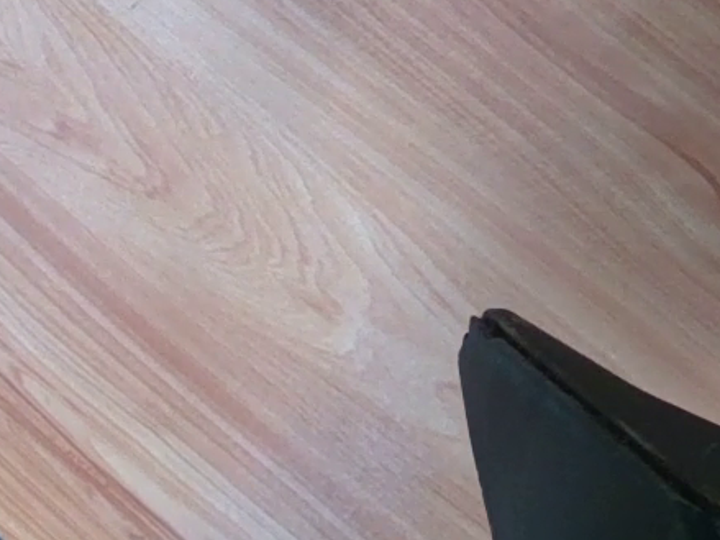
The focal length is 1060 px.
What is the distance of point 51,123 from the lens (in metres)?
0.251

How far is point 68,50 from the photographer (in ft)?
0.784

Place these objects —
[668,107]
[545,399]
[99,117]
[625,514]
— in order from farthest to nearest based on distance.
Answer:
1. [99,117]
2. [668,107]
3. [545,399]
4. [625,514]

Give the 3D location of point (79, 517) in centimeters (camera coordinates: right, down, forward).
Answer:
(-8.7, 7.7, 32.4)

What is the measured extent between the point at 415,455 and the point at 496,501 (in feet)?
0.392

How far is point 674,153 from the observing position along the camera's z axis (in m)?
0.197

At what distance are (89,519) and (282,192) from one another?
0.144 m

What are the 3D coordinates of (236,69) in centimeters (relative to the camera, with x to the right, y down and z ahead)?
(-2.7, -4.3, 22.4)

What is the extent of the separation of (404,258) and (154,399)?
0.092m

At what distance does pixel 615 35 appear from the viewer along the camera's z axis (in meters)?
0.191

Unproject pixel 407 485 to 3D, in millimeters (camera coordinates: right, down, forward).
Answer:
(10, 51, 262)

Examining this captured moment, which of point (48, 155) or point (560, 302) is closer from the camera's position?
point (560, 302)

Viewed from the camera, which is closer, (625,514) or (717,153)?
(625,514)

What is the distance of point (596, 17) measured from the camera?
0.625ft

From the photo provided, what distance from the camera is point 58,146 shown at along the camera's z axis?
254mm

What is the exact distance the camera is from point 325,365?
25.4cm

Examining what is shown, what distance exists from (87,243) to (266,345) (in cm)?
5.4

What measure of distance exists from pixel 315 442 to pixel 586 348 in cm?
7.6

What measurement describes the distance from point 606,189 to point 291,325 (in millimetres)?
83

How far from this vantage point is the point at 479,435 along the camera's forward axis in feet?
0.475

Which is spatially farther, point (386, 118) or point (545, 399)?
point (386, 118)

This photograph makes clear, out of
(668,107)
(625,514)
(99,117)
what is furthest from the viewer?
(99,117)

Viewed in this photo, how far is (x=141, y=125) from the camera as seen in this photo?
24.1cm
